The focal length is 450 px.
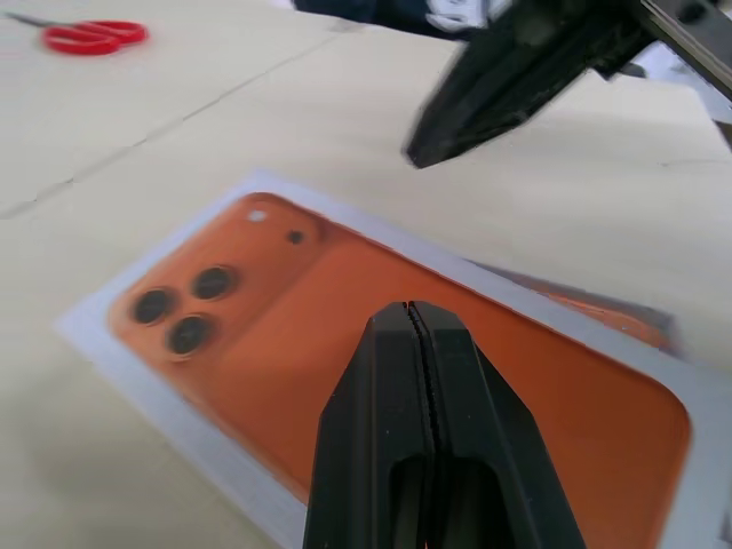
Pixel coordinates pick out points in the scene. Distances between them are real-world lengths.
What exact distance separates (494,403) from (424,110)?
0.373 ft

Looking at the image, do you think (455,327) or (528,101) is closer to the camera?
(455,327)

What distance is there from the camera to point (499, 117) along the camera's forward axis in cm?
14.0

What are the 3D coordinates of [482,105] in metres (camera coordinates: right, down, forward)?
(0.036, -0.053, 0.139)

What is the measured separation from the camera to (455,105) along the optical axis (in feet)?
0.472

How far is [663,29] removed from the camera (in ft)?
0.399

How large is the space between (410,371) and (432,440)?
1.2cm

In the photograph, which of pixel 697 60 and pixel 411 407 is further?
pixel 697 60

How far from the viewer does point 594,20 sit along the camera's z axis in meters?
0.129

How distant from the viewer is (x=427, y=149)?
15.2 centimetres

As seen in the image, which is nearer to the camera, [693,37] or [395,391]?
[395,391]

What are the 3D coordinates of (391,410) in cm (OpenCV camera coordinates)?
(0.3, 1.8, 6.2)

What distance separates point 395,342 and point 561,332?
0.229 ft

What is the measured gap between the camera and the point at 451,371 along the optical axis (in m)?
0.068

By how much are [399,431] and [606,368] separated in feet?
0.257

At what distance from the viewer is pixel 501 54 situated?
13.7 centimetres

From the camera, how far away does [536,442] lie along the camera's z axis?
2.46 inches

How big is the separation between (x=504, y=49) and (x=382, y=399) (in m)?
0.120

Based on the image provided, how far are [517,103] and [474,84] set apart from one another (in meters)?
0.015

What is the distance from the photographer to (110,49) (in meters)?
0.403

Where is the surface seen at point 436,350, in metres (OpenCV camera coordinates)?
(0.011, 0.012, 0.071)
